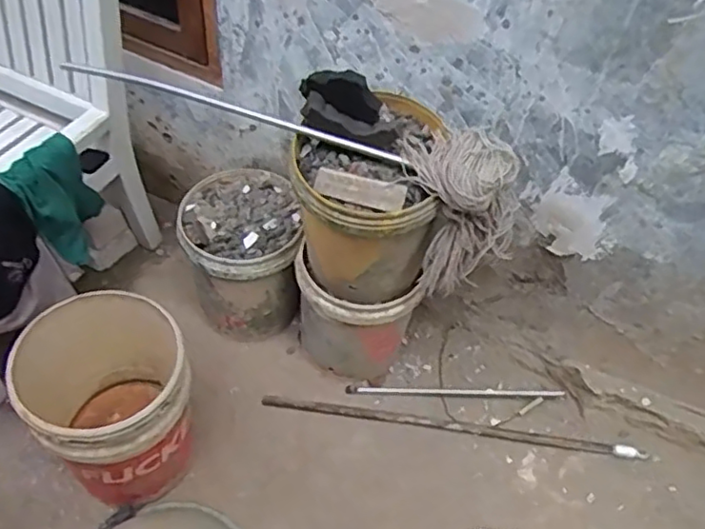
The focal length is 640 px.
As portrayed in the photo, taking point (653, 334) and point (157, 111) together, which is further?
point (157, 111)

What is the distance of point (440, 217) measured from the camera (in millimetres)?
1264

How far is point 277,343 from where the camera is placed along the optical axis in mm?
1805

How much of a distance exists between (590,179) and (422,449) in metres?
0.803

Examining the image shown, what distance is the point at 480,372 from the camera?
5.941 ft

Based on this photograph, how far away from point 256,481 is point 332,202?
80.1cm

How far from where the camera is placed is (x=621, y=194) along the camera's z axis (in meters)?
1.311

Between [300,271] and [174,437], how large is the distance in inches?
19.15

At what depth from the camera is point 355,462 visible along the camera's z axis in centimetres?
163.8

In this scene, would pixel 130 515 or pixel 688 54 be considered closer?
pixel 688 54

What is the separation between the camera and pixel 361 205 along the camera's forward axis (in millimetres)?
1156

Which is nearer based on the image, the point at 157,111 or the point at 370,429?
the point at 370,429

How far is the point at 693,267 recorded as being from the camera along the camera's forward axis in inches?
53.28

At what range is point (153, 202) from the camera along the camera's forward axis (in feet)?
6.916

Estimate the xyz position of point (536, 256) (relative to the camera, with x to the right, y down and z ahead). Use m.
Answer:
(0.451, -0.020, 1.561)

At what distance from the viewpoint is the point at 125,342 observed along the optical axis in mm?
1470

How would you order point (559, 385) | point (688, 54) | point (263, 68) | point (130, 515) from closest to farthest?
point (688, 54) → point (130, 515) → point (263, 68) → point (559, 385)

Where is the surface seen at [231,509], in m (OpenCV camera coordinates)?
(-0.291, 0.592, 1.540)

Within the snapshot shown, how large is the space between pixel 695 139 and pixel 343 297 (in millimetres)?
787

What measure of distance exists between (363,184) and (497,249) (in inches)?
12.48

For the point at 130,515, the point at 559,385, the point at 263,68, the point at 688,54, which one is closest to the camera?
the point at 688,54

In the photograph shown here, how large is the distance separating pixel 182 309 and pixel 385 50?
1.036m

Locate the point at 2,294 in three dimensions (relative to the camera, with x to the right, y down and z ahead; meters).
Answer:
(-0.755, 0.065, 1.377)
